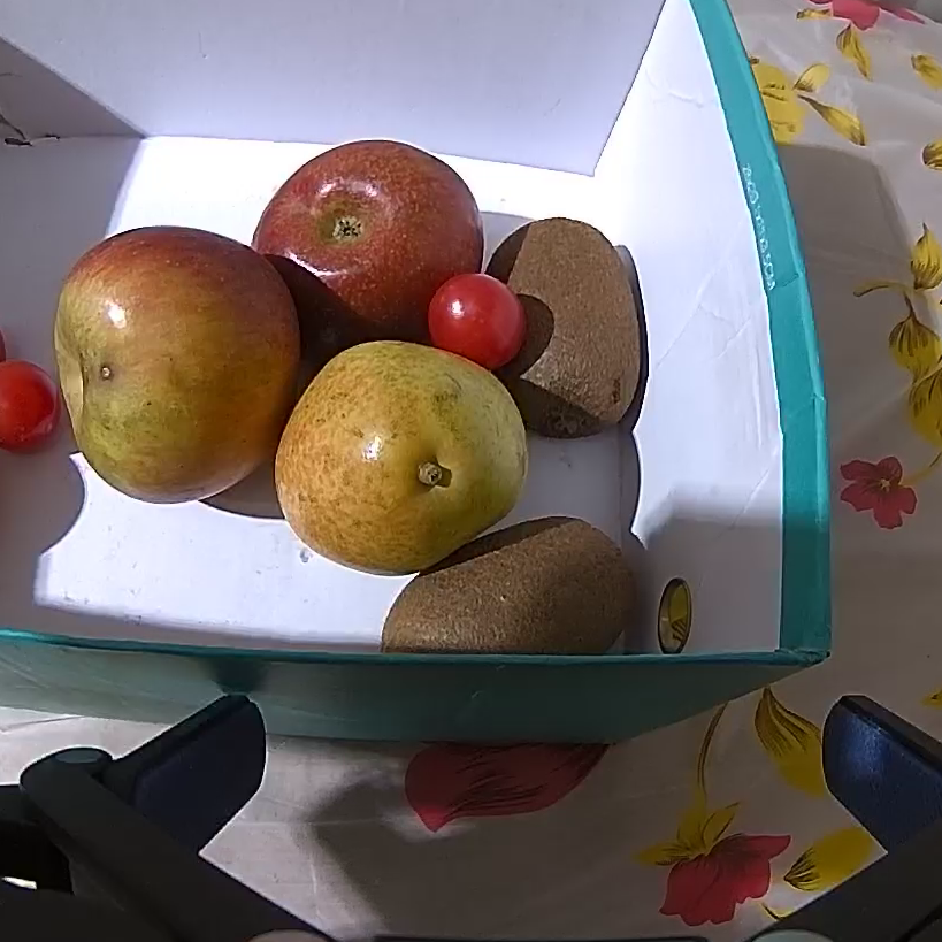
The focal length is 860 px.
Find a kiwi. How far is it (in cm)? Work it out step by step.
Pixel: (531, 587)
Edge pixels: (407, 583), (633, 586)
Apparent size = sqrt((633 - 407)**2 + (586 - 583)**2) = 226 px
Actual size ~ 5.6 cm
Depth = focal length * actual size / apparent size = 860 * 5.6 / 226 = 21.3 cm
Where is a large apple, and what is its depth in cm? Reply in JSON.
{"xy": [174, 322], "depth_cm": 17.5}
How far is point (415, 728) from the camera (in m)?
0.185
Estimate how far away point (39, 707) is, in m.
0.181
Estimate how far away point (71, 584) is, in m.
0.213
